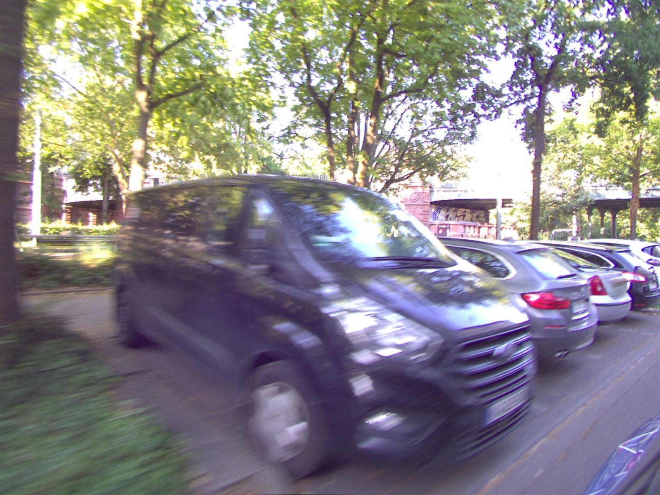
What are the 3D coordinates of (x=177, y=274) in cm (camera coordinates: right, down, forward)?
(-142, 24, 370)

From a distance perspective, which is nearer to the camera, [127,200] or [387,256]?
[387,256]

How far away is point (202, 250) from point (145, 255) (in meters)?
1.33

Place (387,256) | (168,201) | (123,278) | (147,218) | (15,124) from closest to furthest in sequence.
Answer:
(387,256)
(15,124)
(168,201)
(147,218)
(123,278)

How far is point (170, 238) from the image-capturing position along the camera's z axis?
3.90 metres

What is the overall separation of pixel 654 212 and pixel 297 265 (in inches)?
2968

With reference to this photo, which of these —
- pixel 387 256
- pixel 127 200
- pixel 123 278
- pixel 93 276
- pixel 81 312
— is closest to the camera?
pixel 387 256

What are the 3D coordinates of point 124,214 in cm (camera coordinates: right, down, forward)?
(-272, -42, 525)

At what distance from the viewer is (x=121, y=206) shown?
17.7 ft

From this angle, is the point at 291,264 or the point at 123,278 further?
the point at 123,278

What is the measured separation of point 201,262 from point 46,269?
694cm

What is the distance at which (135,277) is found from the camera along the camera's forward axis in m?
4.56

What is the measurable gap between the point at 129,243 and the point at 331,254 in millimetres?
3371

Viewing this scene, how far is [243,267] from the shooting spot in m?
2.80

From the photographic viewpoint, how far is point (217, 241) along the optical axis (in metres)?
3.28

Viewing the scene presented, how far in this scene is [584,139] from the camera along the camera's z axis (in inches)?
745

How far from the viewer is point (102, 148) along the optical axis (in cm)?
3167

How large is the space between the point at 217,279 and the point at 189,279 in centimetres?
49

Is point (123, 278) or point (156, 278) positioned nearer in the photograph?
point (156, 278)

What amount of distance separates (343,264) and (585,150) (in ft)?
83.5

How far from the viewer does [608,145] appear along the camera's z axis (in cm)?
1952

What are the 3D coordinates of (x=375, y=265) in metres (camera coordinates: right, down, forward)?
(0.28, 0.10, 2.56)

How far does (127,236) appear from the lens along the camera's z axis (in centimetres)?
493
